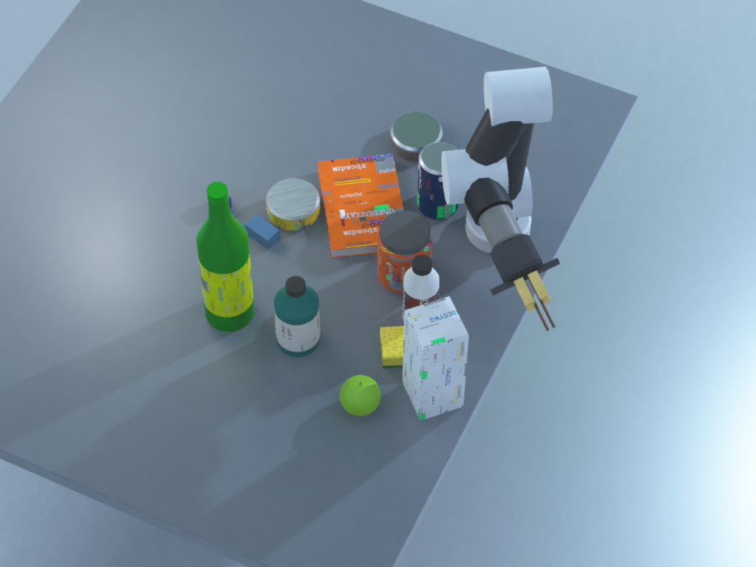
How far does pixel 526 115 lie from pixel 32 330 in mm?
834

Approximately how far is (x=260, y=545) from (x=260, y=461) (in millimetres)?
138

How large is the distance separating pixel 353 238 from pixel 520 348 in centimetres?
73.0

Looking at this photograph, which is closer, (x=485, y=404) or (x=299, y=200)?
(x=299, y=200)

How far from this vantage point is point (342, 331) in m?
2.901

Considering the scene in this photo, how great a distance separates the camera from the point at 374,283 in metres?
2.955

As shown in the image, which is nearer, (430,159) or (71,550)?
(430,159)

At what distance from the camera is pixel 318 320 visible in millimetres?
2837

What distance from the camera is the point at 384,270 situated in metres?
2.910

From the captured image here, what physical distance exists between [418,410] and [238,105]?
26.54 inches

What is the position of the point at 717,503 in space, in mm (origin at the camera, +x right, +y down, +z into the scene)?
(612, 397, 3416)

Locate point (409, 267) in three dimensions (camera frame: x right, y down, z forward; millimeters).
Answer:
(48, -24, 2881)

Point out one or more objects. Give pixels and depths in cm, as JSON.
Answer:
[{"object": "box", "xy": [435, 358], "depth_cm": 268.4}, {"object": "book", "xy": [358, 201], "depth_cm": 302.2}]

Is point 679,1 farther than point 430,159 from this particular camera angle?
Yes

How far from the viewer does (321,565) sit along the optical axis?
2.670 meters

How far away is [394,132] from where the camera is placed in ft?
10.130

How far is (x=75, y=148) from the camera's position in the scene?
311.1 centimetres

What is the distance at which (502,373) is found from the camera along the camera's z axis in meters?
3.576
